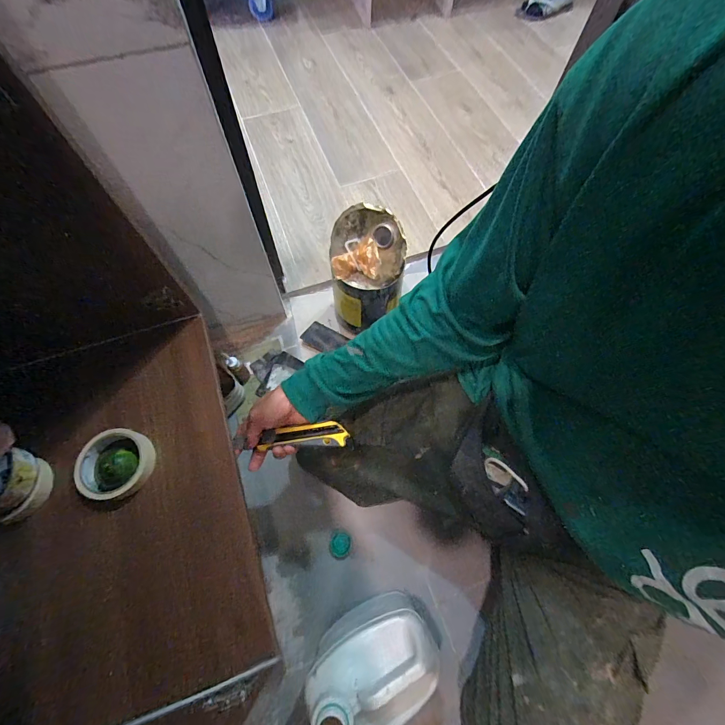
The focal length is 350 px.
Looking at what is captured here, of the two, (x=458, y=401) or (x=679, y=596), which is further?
(x=458, y=401)

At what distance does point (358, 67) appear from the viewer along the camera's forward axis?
1489mm

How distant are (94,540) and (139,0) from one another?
0.670 meters

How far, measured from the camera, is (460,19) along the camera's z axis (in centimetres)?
160.4

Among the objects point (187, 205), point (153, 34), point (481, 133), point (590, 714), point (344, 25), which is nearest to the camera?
point (153, 34)

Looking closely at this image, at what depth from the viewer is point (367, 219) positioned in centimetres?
67.2

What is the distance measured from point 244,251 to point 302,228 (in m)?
0.377

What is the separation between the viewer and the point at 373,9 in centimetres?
173.5

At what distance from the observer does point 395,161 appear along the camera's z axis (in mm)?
1183

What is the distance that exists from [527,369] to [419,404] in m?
0.187

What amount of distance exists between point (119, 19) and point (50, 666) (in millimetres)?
739

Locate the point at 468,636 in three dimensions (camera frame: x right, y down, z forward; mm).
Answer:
(195, 507, 650)

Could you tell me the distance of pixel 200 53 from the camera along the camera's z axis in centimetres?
40.4

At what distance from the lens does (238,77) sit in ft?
4.327

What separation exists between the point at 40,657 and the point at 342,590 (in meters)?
0.439

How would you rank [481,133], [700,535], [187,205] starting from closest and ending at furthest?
[700,535], [187,205], [481,133]

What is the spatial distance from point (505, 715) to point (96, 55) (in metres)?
0.871

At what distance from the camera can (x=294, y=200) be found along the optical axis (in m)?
1.090

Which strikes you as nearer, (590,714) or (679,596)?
(679,596)

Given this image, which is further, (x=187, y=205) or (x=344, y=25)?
(x=344, y=25)

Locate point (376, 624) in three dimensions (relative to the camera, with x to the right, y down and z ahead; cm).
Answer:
(2.0, 36.7, 49.2)

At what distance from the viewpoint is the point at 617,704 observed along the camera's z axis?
0.396m

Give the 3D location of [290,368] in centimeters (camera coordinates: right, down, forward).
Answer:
(-17.3, 1.5, 84.2)
